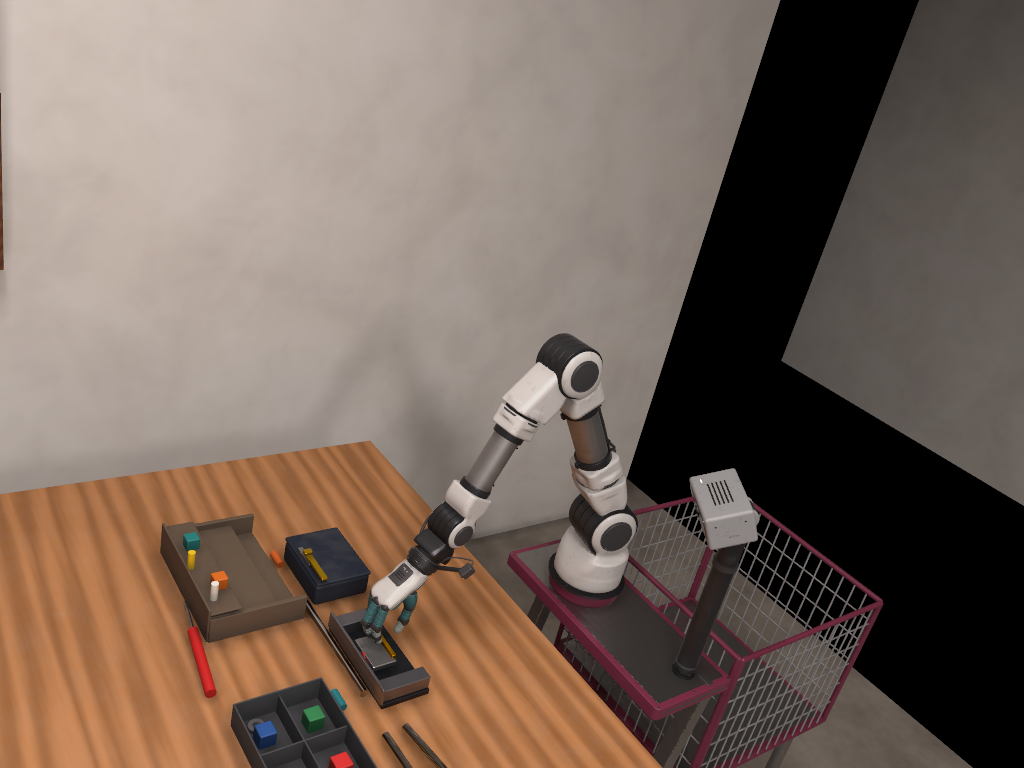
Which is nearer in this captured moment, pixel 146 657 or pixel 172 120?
pixel 146 657

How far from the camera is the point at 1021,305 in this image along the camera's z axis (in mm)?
4919

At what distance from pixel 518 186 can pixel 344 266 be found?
62.2 centimetres

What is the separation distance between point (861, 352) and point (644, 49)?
10.971 feet

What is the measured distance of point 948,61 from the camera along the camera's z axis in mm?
5107

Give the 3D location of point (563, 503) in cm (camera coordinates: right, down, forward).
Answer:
(21.4, 49.5, 386.6)

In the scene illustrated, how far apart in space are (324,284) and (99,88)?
0.80 metres

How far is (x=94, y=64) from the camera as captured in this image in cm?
208.6

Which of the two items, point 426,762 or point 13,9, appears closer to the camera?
point 426,762

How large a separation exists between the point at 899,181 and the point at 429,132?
3.72 m

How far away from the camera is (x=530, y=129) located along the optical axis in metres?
2.86

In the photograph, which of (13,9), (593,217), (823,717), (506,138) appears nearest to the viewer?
(13,9)

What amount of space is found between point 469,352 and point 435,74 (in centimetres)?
94.7

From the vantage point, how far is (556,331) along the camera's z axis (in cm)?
335.0

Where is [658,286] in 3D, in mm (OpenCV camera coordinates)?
(558, -371, 3551)

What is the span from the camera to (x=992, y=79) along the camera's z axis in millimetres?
4930

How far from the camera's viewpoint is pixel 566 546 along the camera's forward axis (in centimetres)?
206.0

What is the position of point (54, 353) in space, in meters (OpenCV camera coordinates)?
(-1.152, -0.077, 2.347)

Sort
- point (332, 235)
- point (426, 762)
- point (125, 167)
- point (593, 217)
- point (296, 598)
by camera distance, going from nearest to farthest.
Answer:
point (426, 762), point (296, 598), point (125, 167), point (332, 235), point (593, 217)

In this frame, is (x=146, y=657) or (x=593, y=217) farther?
(x=593, y=217)

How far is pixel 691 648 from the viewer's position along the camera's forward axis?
6.126 ft

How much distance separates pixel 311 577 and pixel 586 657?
2.850 feet

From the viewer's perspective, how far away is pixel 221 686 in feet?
5.36
